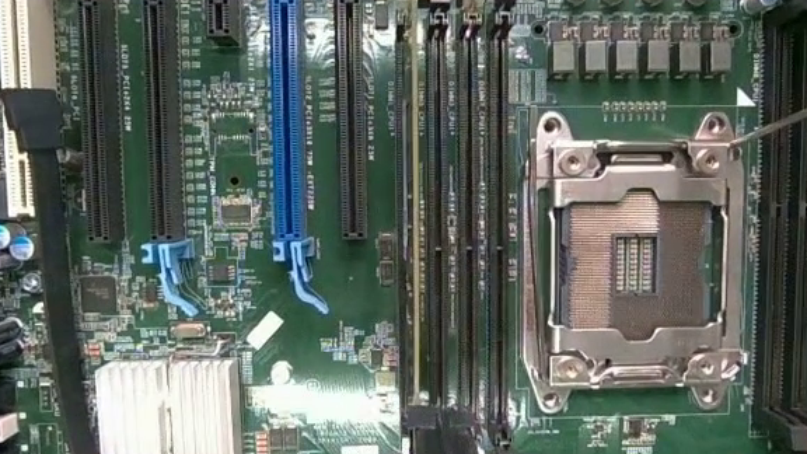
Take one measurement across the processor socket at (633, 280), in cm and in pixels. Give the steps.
True span ≈ 8.3 cm
Edges: (633, 142), (633, 387)
Span in pixels = 387 - 142 = 245 px
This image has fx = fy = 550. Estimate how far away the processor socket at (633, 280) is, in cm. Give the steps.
Distance = focal length * true span / span in pixels = 550 * 8.3 / 245 = 18.6 cm
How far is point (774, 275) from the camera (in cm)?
18.8
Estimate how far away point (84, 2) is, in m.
0.171
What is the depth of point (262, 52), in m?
0.183
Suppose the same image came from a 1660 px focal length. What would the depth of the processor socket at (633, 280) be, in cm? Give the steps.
Distance = focal length * true span / span in pixels = 1660 * 8.3 / 245 = 56.2 cm
